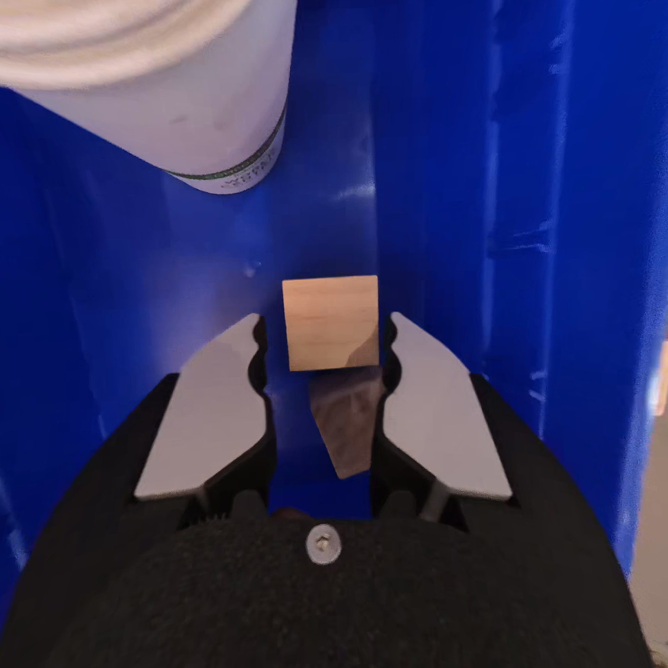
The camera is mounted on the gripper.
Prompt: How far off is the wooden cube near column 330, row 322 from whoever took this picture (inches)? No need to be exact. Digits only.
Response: 5

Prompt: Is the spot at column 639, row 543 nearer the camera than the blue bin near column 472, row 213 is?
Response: No.

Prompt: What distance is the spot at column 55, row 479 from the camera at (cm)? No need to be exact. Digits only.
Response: 13

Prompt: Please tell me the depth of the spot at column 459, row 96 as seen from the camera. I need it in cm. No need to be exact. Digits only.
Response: 12

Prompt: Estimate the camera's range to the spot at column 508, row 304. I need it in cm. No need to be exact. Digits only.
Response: 11

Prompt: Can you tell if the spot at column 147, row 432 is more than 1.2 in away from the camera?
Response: Yes.

